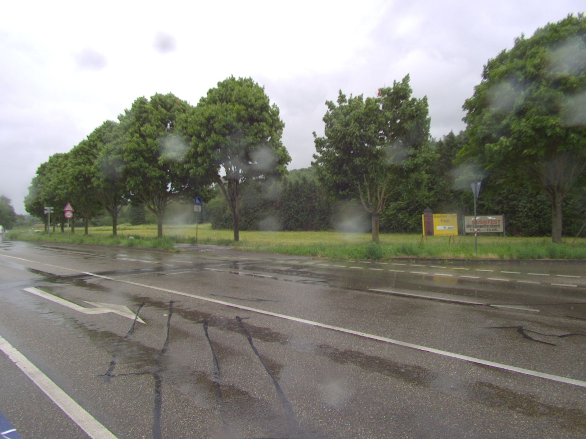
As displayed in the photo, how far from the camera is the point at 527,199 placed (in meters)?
38.2

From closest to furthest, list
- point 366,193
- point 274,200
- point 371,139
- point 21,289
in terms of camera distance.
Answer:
point 21,289
point 371,139
point 366,193
point 274,200

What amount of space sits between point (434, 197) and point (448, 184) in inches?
94.1

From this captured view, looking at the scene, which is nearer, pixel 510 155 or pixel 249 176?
pixel 510 155

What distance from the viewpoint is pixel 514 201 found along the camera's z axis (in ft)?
127

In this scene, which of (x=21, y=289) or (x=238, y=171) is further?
(x=238, y=171)

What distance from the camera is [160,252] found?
20146 millimetres

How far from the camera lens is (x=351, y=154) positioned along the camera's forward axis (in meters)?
20.4

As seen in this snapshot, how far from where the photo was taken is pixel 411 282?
15326mm

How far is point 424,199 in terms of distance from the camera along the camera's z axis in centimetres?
4355

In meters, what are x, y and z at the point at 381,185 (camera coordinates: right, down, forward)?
(5.22, -1.97, 22.02)

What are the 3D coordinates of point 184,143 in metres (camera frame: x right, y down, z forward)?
(-7.02, -4.76, 23.13)

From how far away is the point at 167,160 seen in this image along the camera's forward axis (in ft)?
74.4

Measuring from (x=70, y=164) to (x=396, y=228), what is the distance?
133 ft

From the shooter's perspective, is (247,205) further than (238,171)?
Yes

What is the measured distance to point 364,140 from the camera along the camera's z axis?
19600 millimetres

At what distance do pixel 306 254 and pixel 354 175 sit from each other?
6.46m

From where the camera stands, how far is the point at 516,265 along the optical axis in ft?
47.7

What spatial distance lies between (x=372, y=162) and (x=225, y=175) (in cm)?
1003

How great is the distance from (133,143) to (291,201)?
3688cm

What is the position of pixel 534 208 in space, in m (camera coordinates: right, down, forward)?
(23.82, -1.07, 37.86)

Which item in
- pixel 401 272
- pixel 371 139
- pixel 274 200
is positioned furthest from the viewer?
pixel 274 200

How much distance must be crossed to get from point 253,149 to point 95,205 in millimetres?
28772
